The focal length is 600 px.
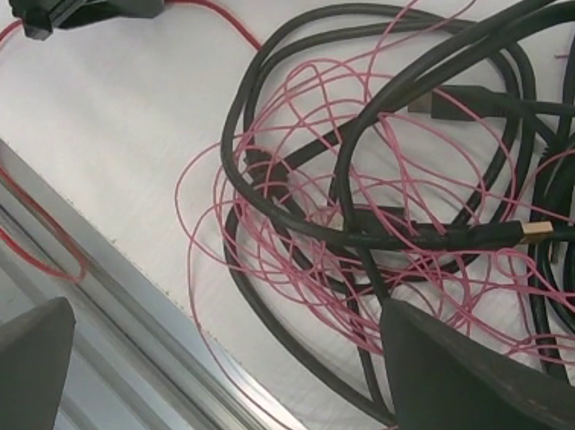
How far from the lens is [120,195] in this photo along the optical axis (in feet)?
1.08

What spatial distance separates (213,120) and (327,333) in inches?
5.17

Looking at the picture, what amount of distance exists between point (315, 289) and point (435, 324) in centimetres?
15.6

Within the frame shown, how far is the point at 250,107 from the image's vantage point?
12.41 inches

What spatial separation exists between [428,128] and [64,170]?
0.677 feet

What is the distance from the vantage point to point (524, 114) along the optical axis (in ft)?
0.91

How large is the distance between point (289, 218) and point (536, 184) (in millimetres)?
119

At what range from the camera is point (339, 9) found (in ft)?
1.05

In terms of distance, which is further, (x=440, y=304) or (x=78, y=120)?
(x=78, y=120)

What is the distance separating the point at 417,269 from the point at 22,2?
21.7 cm

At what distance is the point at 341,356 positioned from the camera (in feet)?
0.94

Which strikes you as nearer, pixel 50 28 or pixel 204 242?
pixel 50 28

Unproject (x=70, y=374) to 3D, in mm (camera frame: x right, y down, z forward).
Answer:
(-121, 89, 315)

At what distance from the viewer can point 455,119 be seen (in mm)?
295

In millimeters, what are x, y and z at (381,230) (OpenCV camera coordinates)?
(38, 6, 242)

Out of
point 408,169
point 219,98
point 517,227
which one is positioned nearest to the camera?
point 517,227

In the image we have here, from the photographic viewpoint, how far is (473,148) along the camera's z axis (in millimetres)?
294

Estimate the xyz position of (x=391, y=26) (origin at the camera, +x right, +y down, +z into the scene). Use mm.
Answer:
(53, -96, 312)

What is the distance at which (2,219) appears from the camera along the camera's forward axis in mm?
346

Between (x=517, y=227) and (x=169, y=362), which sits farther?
(x=169, y=362)

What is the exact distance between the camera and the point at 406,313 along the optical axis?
0.437 ft

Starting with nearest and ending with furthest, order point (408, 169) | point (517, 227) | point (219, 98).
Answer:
point (517, 227) → point (408, 169) → point (219, 98)
